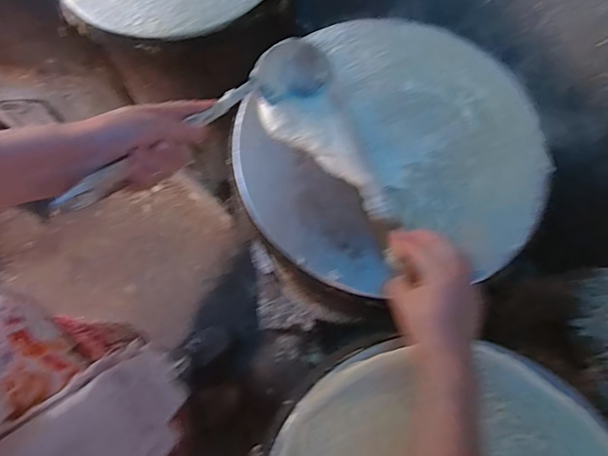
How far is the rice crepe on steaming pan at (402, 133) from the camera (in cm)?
52.4
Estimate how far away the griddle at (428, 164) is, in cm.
51.7
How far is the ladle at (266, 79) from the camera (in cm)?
42.7
